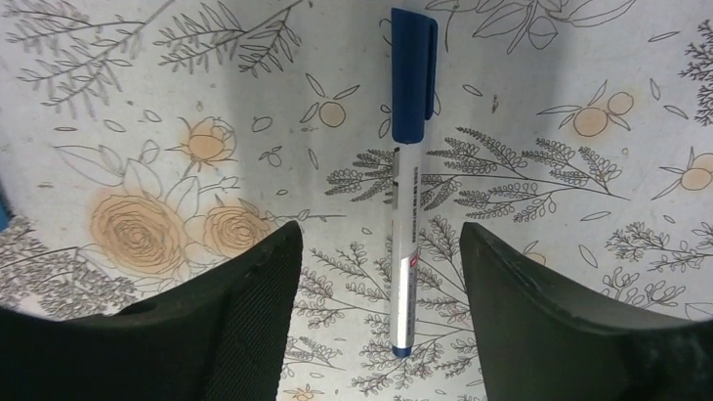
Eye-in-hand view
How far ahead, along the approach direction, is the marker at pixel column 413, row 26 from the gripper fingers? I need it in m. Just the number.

0.036

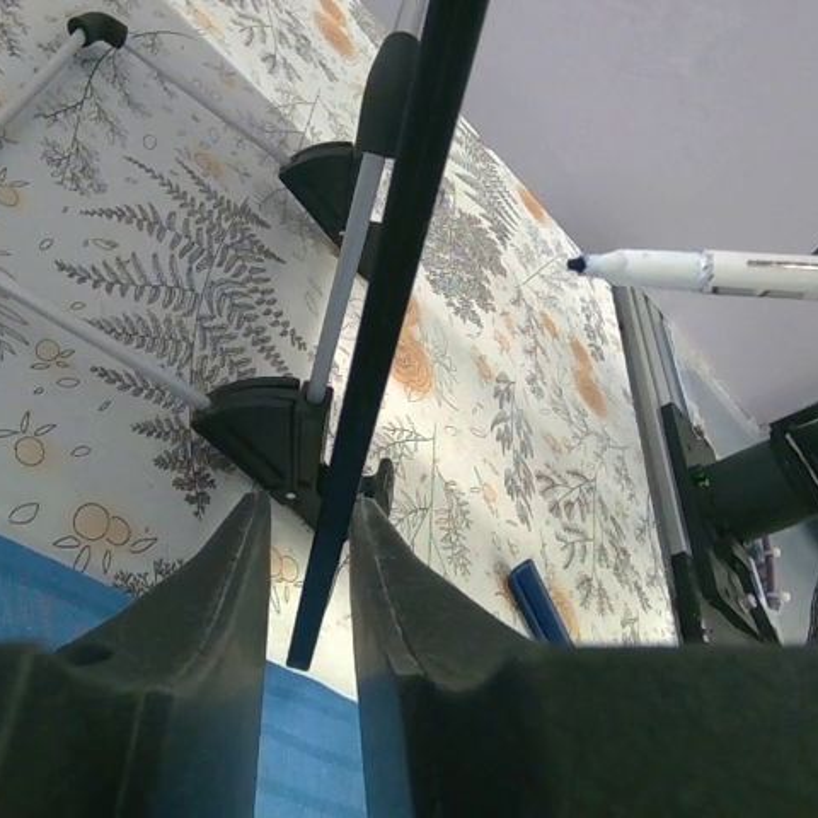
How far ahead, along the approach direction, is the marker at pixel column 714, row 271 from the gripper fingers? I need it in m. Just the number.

0.059

